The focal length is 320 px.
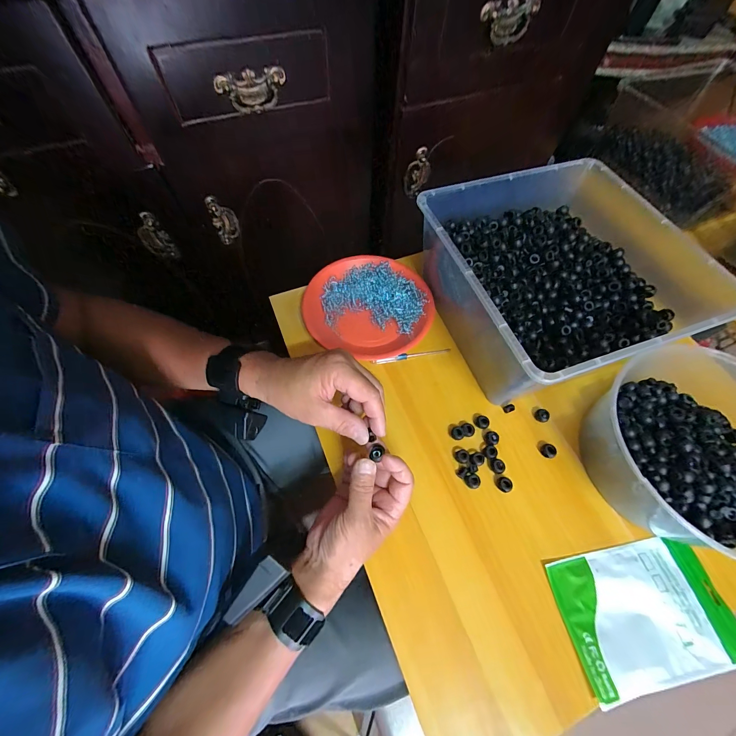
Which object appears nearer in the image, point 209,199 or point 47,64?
point 47,64

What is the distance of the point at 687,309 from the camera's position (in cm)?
40.7

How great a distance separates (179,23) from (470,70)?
382 mm

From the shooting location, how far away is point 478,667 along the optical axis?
325mm

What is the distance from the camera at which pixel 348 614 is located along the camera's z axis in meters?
0.35

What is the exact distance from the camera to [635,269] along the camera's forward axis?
450 mm

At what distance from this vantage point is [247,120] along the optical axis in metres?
0.45

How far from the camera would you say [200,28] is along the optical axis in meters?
0.38

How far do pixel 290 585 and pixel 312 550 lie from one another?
34 millimetres

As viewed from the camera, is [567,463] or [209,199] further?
[209,199]

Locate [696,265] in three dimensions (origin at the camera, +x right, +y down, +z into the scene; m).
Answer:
(0.406, -0.127, 0.395)

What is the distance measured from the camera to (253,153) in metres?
0.49

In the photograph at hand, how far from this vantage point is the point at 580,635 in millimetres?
326

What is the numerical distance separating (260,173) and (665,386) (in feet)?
2.16

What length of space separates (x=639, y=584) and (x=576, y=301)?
347mm

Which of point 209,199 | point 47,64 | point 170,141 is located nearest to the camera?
point 47,64

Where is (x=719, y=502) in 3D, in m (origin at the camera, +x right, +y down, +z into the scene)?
(0.369, 0.141, 0.336)

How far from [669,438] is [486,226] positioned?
353mm

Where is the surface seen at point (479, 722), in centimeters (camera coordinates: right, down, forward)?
(10.7, 34.0, 30.7)

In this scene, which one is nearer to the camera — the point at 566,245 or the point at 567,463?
the point at 567,463

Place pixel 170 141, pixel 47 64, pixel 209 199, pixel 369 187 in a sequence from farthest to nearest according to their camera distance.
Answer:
1. pixel 369 187
2. pixel 209 199
3. pixel 170 141
4. pixel 47 64

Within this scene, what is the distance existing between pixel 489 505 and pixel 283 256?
565 mm

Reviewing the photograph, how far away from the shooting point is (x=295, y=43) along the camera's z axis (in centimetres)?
42.2
